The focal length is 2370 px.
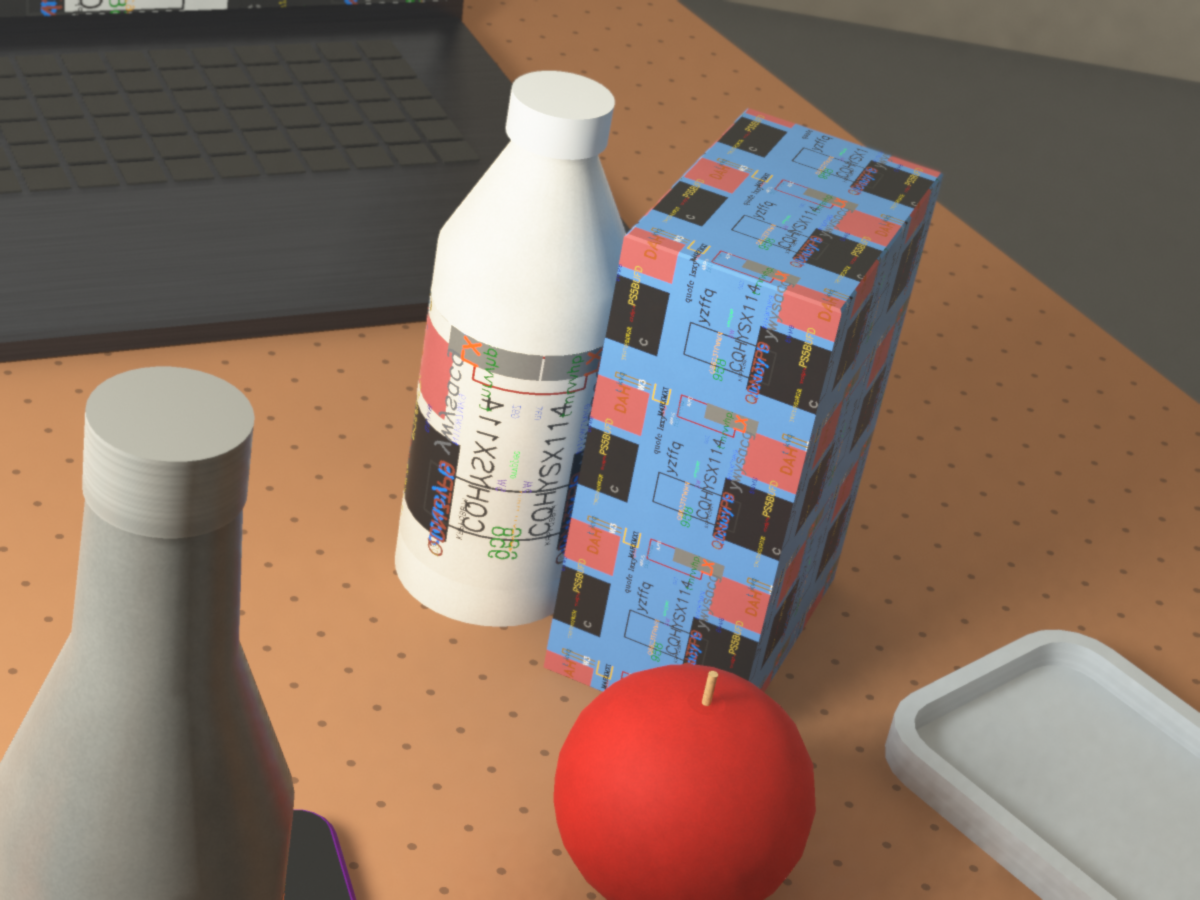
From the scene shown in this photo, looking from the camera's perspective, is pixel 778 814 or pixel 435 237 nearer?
pixel 778 814

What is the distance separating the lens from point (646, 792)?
0.624 m

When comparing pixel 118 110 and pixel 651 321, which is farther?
pixel 118 110

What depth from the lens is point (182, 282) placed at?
87.4 centimetres

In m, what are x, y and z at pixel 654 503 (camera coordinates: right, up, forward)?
(0.016, -0.016, 0.696)

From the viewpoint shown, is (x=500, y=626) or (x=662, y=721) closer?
(x=662, y=721)

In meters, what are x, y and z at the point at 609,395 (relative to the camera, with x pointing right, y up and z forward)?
(0.003, 0.016, 0.684)

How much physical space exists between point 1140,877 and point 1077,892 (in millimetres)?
32

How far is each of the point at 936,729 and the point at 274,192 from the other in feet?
1.178

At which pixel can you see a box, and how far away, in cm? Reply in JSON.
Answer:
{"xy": [737, 403], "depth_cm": 66.8}

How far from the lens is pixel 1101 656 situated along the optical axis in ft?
2.540

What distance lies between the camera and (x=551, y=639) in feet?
2.419

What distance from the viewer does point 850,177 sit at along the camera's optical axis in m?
0.705

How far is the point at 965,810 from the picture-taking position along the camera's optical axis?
70.9 centimetres

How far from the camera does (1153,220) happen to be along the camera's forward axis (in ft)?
9.148

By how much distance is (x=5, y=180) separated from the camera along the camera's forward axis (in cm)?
91.3

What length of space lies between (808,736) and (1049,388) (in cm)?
25.2

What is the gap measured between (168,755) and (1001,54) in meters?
2.796
